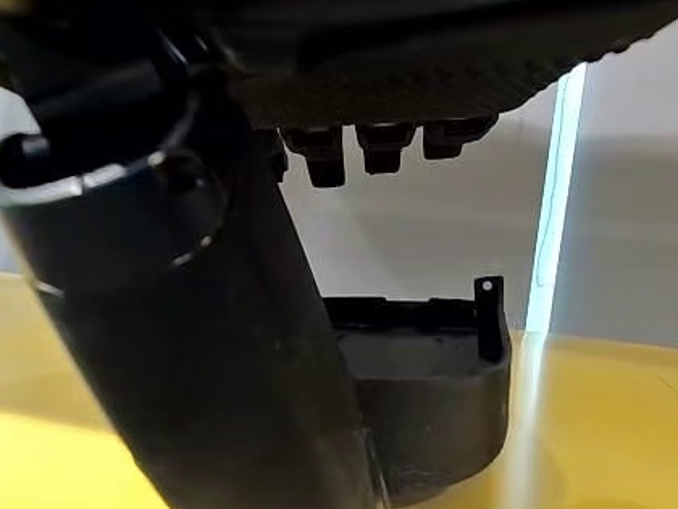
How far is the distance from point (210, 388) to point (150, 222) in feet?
0.074

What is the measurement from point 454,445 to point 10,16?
5.00 inches

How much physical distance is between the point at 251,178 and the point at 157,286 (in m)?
0.018

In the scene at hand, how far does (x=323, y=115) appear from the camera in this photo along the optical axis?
0.079 metres

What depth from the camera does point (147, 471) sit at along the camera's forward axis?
6.8 centimetres

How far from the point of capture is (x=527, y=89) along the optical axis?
0.239 ft

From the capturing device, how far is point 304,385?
6.9cm

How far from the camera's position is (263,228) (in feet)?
0.210

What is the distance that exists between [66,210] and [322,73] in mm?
34

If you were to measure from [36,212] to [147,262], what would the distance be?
0.012 meters

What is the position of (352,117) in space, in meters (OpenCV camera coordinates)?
(0.002, -0.022, 0.080)

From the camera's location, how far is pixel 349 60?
0.200 feet

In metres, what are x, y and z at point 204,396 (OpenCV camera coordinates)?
(-0.018, 0.019, 0.062)

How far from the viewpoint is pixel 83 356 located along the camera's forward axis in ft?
0.196

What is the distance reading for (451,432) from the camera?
0.129 meters

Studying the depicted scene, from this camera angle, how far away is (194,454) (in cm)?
6.5

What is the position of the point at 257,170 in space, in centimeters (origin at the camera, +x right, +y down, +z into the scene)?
(-1.1, -1.1, 6.4)
